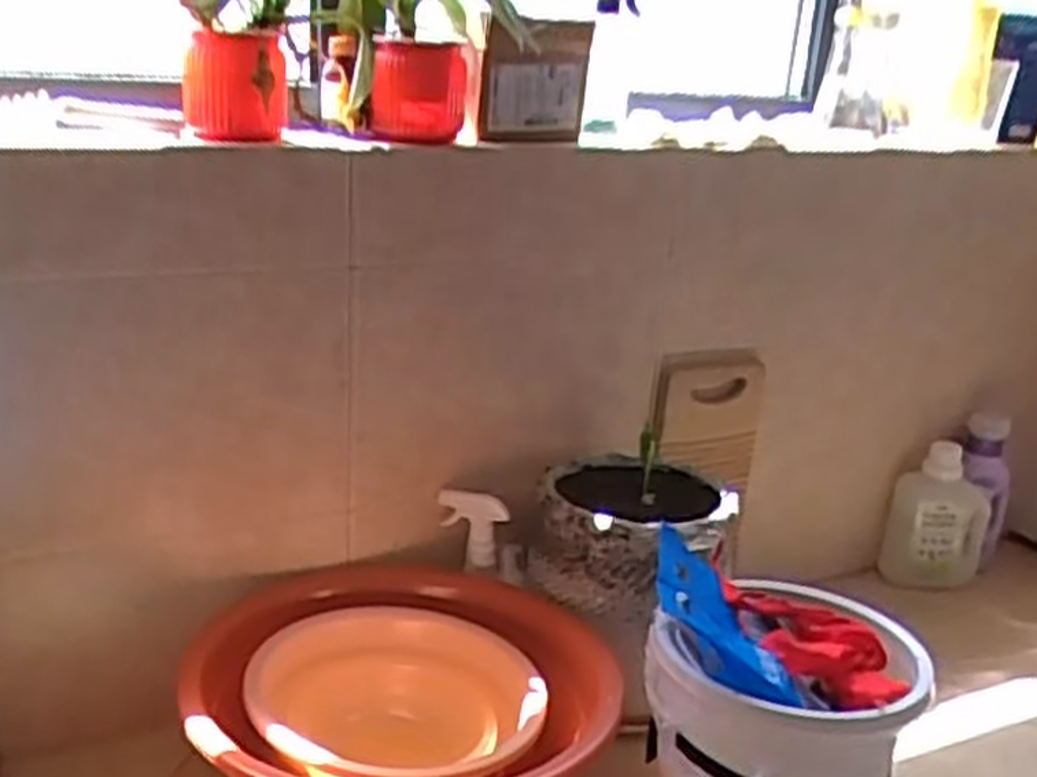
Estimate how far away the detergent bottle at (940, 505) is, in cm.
174.6
